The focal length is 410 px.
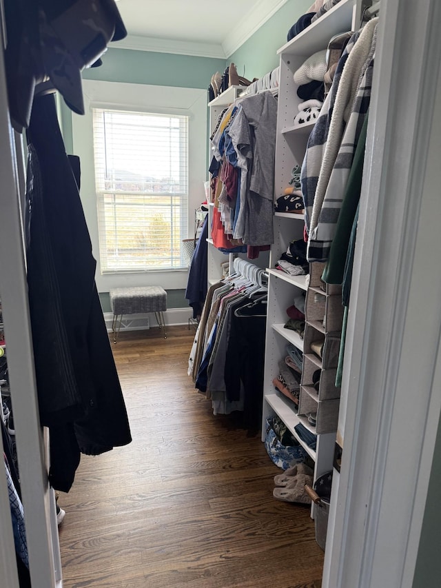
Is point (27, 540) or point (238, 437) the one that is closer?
point (27, 540)

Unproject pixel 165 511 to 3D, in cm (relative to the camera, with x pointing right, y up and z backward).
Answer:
(-26, -102, -194)

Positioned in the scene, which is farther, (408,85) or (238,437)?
(238,437)

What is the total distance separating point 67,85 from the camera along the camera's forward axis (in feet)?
2.18

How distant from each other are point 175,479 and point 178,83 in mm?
3518

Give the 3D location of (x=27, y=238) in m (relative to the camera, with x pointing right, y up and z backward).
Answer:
(-0.43, 0.12, -0.92)

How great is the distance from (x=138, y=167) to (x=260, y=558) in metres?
3.43

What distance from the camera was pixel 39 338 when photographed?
0.83 meters

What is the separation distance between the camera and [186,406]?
2.87 m

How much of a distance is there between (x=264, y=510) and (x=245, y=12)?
3.45 meters

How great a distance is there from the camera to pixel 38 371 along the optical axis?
32.6 inches

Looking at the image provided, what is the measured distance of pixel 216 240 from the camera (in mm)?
2818

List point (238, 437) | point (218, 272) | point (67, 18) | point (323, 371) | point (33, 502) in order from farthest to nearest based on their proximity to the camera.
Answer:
point (218, 272) > point (238, 437) > point (323, 371) > point (33, 502) > point (67, 18)

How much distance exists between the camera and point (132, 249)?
4.21m

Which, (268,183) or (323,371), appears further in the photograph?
(268,183)

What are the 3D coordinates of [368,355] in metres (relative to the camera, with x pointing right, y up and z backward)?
(0.29, -0.12, -0.82)

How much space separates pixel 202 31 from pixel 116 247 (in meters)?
2.12

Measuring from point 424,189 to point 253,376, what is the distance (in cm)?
192

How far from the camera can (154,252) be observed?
4301 millimetres

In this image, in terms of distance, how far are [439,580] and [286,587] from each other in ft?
2.93

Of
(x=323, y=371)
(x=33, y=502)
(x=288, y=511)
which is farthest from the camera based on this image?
(x=288, y=511)

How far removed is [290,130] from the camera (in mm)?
1960

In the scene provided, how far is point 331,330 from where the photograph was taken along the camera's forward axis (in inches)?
59.7
